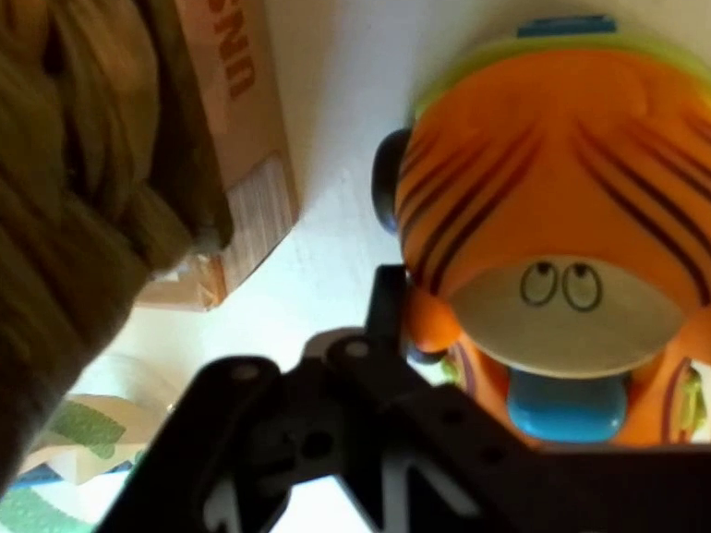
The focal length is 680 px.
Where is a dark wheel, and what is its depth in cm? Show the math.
Position in the image: (382, 155)
Edges: (381, 224), (394, 132)
Size in pixels = √((394 - 381)² + (224 - 132)²) = 93 px
Real size ≈ 2.4 cm
Depth = focal length · real size / size in pixels = 680 · 2.4 / 93 = 17.5 cm
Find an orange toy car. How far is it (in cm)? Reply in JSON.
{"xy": [575, 180], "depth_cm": 13.4}
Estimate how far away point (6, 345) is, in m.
0.088
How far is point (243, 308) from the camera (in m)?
0.235
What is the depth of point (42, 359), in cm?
9.3
